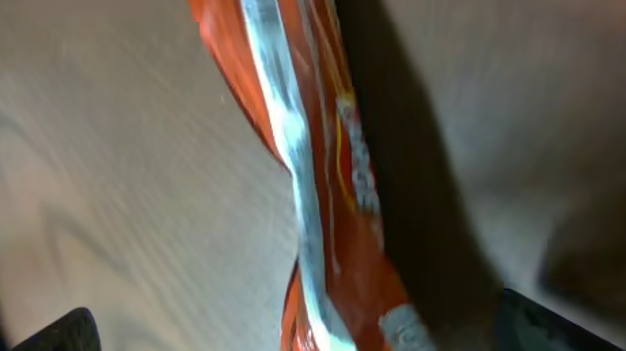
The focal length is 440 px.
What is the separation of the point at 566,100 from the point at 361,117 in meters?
0.051

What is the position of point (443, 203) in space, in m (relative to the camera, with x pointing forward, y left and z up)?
(0.117, -0.034, -0.007)

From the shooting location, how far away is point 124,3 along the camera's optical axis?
0.193 metres

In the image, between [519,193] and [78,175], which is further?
[78,175]

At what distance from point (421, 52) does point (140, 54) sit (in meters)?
0.131

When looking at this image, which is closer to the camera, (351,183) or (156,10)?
(351,183)

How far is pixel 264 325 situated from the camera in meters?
0.163

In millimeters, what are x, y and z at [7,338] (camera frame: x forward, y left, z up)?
(356, 262, -140)

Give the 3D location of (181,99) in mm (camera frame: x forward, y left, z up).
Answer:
(177, 54, 31)

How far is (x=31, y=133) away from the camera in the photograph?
27.3 cm

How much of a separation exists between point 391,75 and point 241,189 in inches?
2.78

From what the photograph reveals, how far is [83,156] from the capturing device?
23.4cm

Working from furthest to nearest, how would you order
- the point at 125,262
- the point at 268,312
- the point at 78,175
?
the point at 78,175, the point at 125,262, the point at 268,312

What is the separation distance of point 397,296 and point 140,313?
16.0 centimetres

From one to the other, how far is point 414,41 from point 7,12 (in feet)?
0.946

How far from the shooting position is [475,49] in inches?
4.25

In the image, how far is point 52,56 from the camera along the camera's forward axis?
9.60 inches

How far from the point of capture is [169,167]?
0.187 meters

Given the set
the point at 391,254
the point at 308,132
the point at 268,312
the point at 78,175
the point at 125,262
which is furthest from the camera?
the point at 78,175

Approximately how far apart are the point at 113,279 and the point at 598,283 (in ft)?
0.709

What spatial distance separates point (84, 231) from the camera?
0.797 feet

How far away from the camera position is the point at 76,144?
9.37 inches

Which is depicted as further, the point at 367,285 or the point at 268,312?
the point at 268,312
